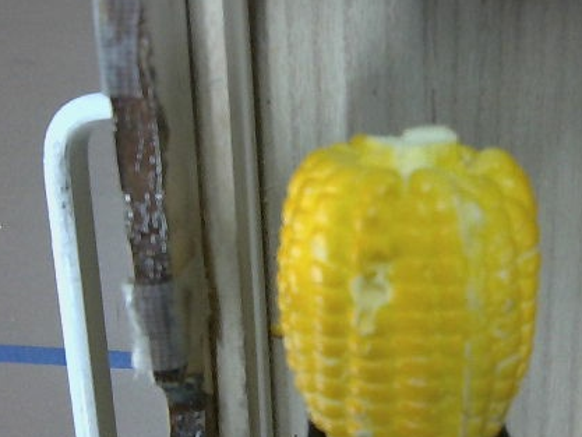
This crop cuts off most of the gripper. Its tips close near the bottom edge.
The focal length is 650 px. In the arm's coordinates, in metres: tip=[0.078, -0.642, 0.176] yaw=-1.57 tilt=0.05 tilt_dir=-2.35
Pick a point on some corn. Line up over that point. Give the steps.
Corn: at (408, 263)
Where the gripper would land: (380, 334)
Error right in the image ≈ -0.002 m
Error up in the image ≈ 0.052 m
Image right, in the arm's axes = (cos(yaw), sin(yaw)) = (cos(-1.57), sin(-1.57)) = (0.001, -1.000)
Image up, in the arm's axes = (-sin(yaw), cos(yaw)) = (1.000, 0.001)
Move = error right × image right + error up × image up = -0.002 × (0.001, -1.000) + 0.052 × (1.000, 0.001) = (0.052, 0.002) m
Goal = tip + move = (0.078, -0.642) + (0.052, 0.002) = (0.130, -0.640) m
Distance to move = √(0.052² + 0.002²) = 0.052 m
Lined up before moving (within 0.02 m)? 0.052 ≥ 0.02, so no
